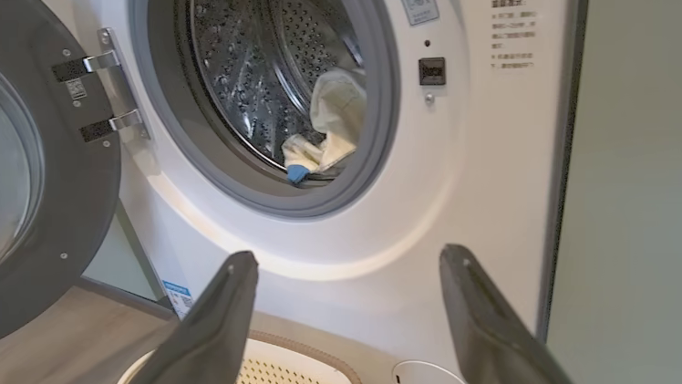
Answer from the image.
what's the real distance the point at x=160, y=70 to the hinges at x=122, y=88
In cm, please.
5.8 cm.

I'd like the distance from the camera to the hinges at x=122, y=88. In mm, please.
526 mm.

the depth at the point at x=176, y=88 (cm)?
53.0 cm.

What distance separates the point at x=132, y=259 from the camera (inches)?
29.3 in.

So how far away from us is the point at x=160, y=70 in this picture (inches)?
20.0 in.

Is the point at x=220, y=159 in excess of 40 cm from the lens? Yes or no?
Yes.

